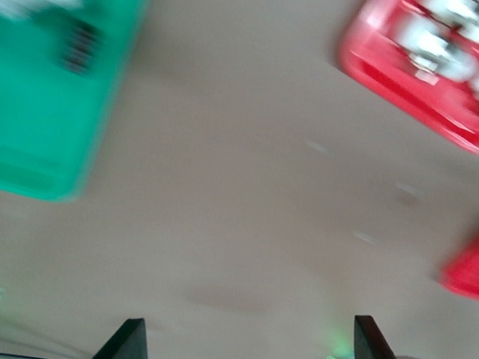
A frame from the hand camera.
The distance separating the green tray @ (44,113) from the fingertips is 423mm.
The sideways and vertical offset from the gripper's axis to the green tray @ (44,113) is 279mm to the left and 135mm up.
